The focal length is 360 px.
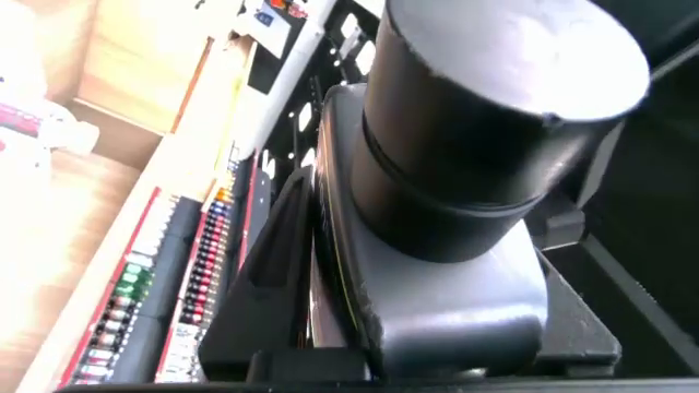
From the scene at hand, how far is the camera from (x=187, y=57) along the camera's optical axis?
0.950m

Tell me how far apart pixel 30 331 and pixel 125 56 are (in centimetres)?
66.3

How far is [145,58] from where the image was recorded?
92.7cm

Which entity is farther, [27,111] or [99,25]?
[99,25]

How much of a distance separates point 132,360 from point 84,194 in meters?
0.470

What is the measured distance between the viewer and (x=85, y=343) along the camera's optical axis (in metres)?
0.644

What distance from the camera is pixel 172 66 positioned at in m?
0.953

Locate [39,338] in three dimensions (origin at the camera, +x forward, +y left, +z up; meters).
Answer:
(0.638, 0.559, -0.266)

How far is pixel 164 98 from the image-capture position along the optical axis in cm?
99.4

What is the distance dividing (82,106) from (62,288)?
49.5 cm

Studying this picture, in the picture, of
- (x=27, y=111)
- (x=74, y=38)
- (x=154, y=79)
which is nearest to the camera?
(x=27, y=111)

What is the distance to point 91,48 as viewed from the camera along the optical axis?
885 mm

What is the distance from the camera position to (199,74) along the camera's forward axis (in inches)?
37.90

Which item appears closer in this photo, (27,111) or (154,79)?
(27,111)

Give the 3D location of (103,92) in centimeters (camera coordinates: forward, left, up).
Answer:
(94.6, 65.6, 26.8)

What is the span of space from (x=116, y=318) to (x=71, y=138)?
16.70 inches

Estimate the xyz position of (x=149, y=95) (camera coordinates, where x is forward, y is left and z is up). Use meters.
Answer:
(0.979, 0.551, 0.268)

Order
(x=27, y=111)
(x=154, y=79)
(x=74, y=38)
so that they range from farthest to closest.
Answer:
(x=154, y=79)
(x=74, y=38)
(x=27, y=111)

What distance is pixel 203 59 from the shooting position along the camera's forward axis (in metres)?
0.954

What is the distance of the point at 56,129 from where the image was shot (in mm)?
441

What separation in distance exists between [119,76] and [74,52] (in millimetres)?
111

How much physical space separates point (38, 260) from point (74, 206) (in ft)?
0.572
